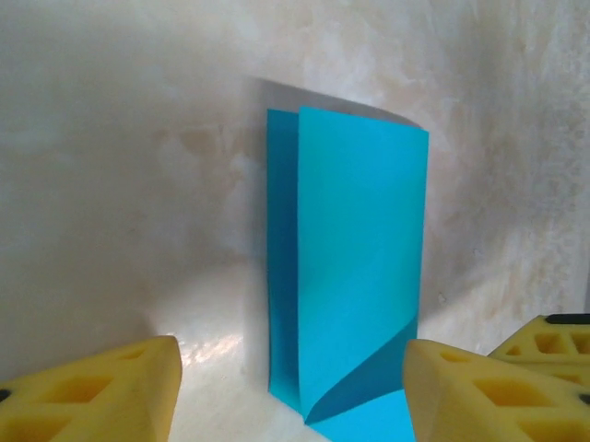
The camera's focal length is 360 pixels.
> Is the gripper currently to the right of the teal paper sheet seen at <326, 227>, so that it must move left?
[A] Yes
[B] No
B
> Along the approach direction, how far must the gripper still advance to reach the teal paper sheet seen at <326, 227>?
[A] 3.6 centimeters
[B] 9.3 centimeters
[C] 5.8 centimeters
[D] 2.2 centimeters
A
